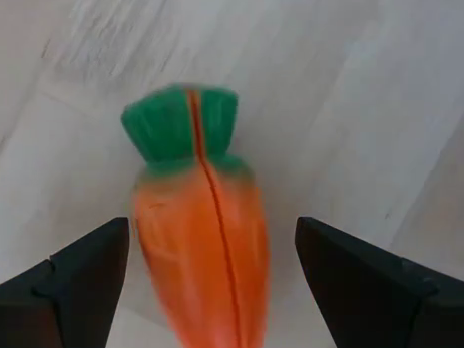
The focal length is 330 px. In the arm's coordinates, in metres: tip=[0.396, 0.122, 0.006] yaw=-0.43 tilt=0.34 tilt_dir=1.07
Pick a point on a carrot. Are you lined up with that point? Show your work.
Carrot: pixel (203, 249)
Going straight down, the gripper lands at: (216, 234)
Error right in the picture ≈ -0.005 m
Error up in the picture ≈ 0.000 m
Picture right, in the arm's axes = (cos(yaw), sin(yaw)) = (cos(-0.43), sin(-0.43)) = (0.909, -0.417)
Picture up, in the arm's axes = (-sin(yaw), cos(yaw)) = (0.417, 0.909)
Move = error right · picture right + error up · picture up = -0.005 · (0.909, -0.417) + 0.000 · (0.417, 0.909) = (-0.005, 0.002) m
Target = tip + move = (0.396, 0.122) + (-0.005, 0.002) = (0.391, 0.124) m
Distance to move = √((-0.005)² + 0.002²) = 0.005 m
Lined up (within 0.02 m)? 0.005 < 0.02, so yes
